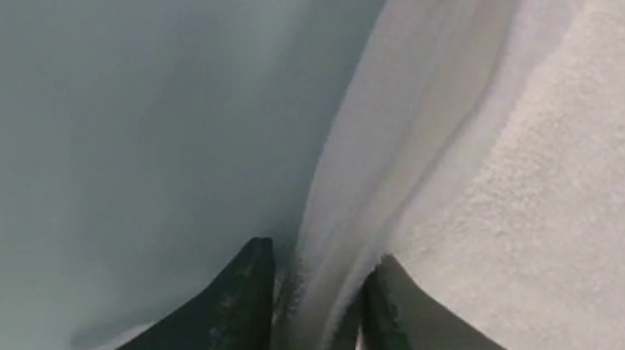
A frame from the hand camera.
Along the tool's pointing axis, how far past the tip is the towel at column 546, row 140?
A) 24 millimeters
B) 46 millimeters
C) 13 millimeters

C

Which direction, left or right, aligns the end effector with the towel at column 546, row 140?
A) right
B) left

A

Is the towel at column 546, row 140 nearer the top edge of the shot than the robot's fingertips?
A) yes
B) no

A

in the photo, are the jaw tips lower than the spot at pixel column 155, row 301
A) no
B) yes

A

